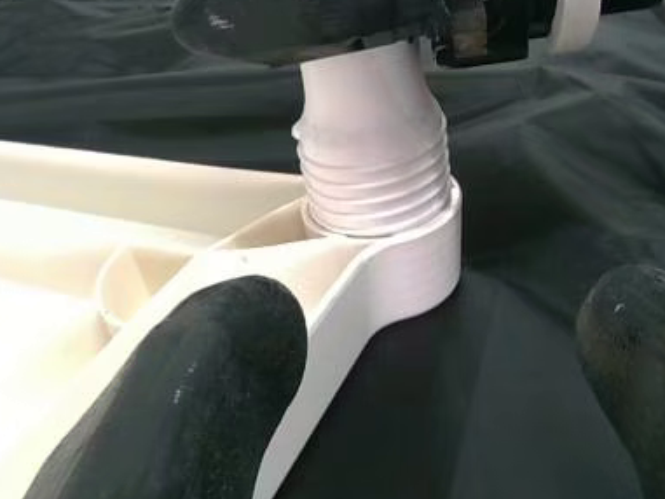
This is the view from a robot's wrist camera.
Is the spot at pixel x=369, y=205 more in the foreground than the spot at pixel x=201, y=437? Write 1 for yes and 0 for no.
0

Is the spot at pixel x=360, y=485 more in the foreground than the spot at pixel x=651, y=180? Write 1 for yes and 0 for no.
1

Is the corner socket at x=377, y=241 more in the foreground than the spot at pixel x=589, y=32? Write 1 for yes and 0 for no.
0

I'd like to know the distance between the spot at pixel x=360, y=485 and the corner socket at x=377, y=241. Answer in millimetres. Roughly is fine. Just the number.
82

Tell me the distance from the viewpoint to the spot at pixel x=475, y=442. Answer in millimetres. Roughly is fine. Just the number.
222

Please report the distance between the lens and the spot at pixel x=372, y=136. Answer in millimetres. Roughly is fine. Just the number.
234

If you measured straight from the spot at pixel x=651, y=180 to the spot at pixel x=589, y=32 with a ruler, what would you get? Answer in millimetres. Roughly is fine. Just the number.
151

